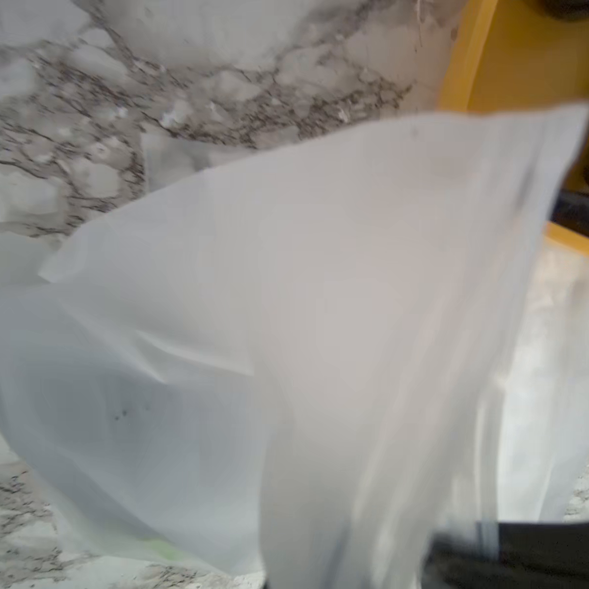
| forward reach from the fingertips to the yellow bin near (529, 60) | 24cm. |
| the yellow bin near (529, 60) side relative to gripper (left/right) | Right. |
